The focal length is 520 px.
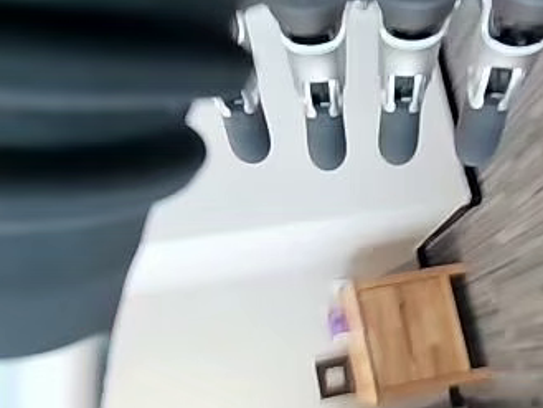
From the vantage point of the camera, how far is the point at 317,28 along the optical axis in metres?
0.142

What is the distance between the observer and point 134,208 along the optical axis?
0.087 m

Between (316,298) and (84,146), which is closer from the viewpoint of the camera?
(84,146)

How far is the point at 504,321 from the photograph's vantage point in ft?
4.281

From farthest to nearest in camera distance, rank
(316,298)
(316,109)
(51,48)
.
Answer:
(316,298) > (316,109) > (51,48)

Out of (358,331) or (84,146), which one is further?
(358,331)

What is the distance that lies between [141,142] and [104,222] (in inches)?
0.56

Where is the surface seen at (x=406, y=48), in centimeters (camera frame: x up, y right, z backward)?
(4.3, 3.8, -14.8)

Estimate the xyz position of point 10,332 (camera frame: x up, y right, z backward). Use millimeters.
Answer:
(-22, -43, -91)

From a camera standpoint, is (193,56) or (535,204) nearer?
(193,56)

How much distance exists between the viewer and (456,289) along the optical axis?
1.560 m

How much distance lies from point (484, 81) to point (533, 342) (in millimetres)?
1242

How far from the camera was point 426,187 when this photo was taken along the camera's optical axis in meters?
1.352

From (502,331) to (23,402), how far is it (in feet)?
4.655

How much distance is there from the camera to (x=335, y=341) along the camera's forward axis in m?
1.665

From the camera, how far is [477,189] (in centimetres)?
136.4

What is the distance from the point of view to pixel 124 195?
83 mm

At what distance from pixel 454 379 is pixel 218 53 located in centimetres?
148.5

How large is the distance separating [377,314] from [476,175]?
47.2 centimetres

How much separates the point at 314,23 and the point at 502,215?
4.156ft

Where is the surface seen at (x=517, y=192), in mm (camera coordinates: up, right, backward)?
(28, 582, -1191)

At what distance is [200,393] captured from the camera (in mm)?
1610

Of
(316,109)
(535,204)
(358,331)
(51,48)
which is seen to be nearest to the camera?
(51,48)
